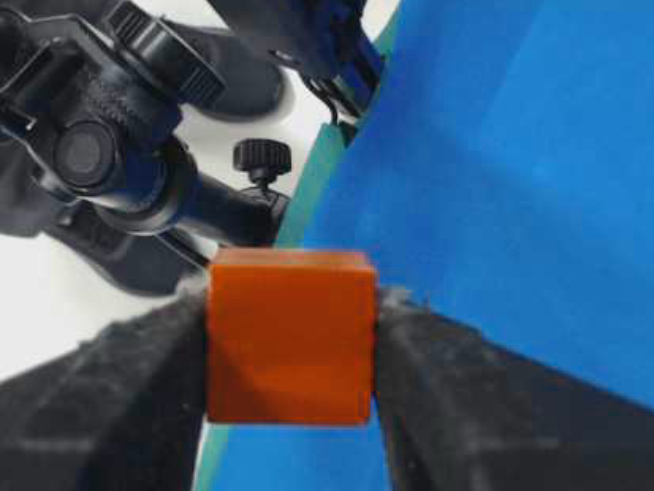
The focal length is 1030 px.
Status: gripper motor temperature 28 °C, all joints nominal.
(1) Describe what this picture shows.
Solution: An orange block sits between two blurry dark gripper fingers above a bright blue surface with a teal edge, with black clamp-like equipment with knobs on a white surface at the upper left.
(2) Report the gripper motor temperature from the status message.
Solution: 28 °C
(3) I need the actual distance from the block at pixel (x=290, y=338) to the surface at (x=243, y=257), not the on-screen one.
Solution: The distance is about 1.4 cm.
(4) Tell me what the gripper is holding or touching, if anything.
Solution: The gripper is holding an orange block between its two dark fingers.
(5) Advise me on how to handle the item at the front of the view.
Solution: Grip it evenly on two opposite flat sides and keep it level until it rests on a surface.
(6) From the camera's point of view, is the block at pixel (x=290, y=338) or the surface at (x=439, y=22) farther away?
Solution: The surface at (x=439, y=22) is the farther one.
